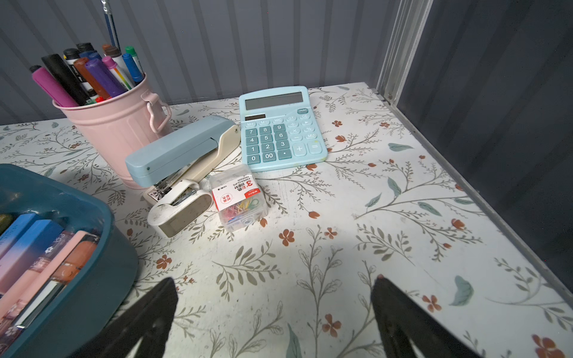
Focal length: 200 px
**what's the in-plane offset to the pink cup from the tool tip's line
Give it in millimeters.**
left 175, then up 37

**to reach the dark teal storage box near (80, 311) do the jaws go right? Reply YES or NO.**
NO

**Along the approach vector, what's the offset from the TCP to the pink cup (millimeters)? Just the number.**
157

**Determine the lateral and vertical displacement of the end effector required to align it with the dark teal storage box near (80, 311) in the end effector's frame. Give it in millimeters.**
left 141, then down 56

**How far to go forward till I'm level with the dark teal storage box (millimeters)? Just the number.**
23

